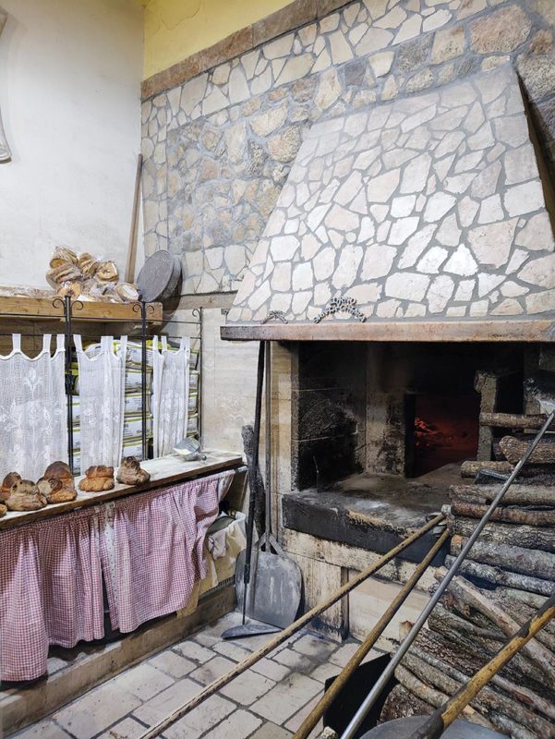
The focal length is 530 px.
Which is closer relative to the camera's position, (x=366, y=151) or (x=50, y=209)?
(x=366, y=151)

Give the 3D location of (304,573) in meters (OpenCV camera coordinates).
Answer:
(0.21, 1.60, 4.15)

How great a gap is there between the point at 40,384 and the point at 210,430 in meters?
1.68

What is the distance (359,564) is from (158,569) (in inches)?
57.2

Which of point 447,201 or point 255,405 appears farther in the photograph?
point 255,405

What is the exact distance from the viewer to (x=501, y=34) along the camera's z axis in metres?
3.32

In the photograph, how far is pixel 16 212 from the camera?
455 centimetres

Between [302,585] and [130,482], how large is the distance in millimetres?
1594

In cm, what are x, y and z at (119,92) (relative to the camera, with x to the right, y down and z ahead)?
(-161, -282, 536)

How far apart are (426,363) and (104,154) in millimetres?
3720

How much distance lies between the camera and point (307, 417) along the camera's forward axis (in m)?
4.35

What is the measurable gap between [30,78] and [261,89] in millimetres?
2034

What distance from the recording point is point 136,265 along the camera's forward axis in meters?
5.54

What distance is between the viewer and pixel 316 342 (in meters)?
4.34

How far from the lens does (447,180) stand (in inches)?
127

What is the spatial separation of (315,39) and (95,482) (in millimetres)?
3796

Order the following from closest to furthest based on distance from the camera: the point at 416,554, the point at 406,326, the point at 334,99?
1. the point at 406,326
2. the point at 416,554
3. the point at 334,99

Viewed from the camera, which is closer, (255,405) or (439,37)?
(439,37)

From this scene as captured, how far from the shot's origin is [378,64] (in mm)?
3867

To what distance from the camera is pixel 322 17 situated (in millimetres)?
4152

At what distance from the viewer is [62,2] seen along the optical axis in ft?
15.9

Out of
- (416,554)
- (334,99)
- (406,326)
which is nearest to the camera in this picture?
(406,326)

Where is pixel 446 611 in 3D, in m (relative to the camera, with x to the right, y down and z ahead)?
(0.74, 1.05, 2.29)
